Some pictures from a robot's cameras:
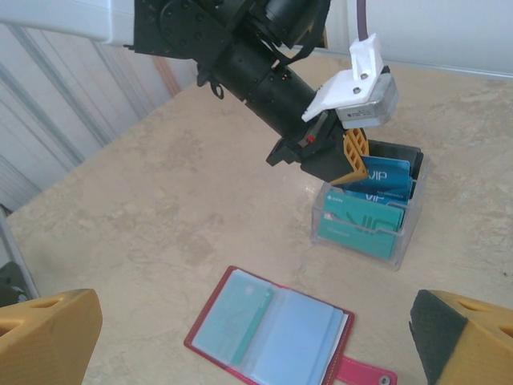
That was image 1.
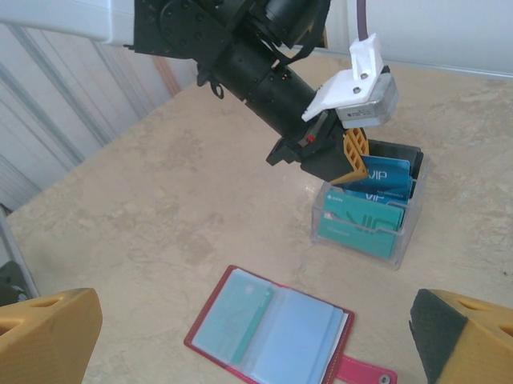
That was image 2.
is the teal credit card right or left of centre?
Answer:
right
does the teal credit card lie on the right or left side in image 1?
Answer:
right
